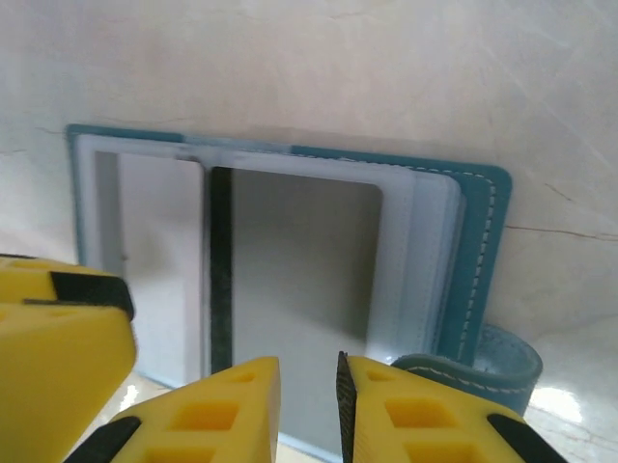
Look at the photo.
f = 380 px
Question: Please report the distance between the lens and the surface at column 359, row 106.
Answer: 10.3 centimetres

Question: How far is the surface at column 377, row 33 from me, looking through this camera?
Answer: 9.7 centimetres

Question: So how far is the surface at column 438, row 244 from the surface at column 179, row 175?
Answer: 8.3 centimetres

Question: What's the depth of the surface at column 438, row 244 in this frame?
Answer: 9.3 centimetres

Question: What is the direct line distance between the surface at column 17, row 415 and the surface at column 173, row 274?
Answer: 7.1 centimetres

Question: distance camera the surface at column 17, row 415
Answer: 6.5 centimetres

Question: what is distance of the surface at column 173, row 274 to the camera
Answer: 13.4 centimetres

